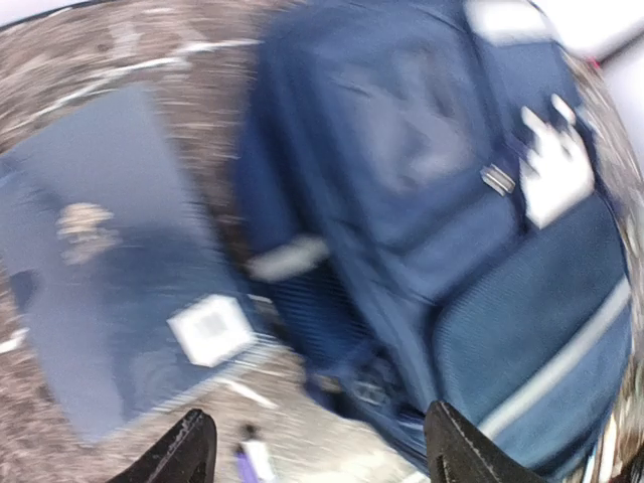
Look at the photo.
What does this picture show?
A navy-blue bag lies beside a flat, dark blue book-like item with a pale label on a patterned surface, with dark gripper tips at the bottom edge.
Estimate depth: the spot at 234,321. [centimetres]
20.3cm.
The spot at 70,62 to the dark hardcover book seen at 121,272, how far (centimetres)?
20.7cm.
Where along the depth axis is the dark hardcover book seen at 121,272, counting from the camera (centimetres)?
19.0cm.
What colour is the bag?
Navy blue
What's the camera's distance to the spot at 73,314 (centimetres)?
17.7cm.
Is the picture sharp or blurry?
Blurry
